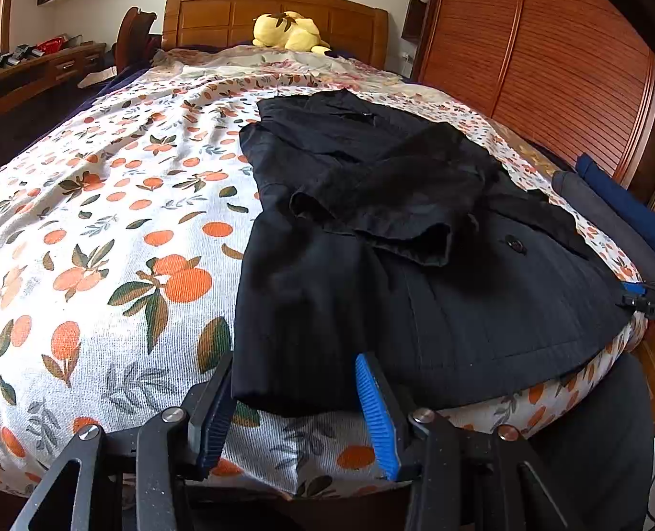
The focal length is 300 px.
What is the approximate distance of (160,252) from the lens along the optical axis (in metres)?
0.160

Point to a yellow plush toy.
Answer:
[289,31]

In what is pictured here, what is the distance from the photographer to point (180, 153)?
0.299 metres

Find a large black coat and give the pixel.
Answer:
(354,263)

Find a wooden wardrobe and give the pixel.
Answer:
(545,52)

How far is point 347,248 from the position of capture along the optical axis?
0.173 metres

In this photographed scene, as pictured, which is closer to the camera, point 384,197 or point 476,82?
point 384,197

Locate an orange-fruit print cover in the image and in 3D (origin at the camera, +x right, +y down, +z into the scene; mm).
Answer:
[90, 253], at (-156, -11, 150)

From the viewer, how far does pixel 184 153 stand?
30.0 centimetres

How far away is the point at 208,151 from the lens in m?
0.313

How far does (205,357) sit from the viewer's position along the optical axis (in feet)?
0.380

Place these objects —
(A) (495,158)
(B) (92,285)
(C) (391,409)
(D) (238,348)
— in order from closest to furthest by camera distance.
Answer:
(C) (391,409), (D) (238,348), (B) (92,285), (A) (495,158)

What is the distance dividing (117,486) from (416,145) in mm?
440

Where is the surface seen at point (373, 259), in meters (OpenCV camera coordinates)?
(0.027, -0.004, 0.174)

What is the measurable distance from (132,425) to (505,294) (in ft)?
0.782

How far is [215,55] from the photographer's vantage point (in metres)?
1.116

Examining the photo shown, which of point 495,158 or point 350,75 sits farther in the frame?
point 350,75

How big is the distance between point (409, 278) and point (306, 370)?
0.306 feet

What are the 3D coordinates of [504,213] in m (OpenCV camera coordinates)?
(0.213, -0.066, 0.307)

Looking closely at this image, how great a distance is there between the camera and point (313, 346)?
0.118 m

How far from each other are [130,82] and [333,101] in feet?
2.361
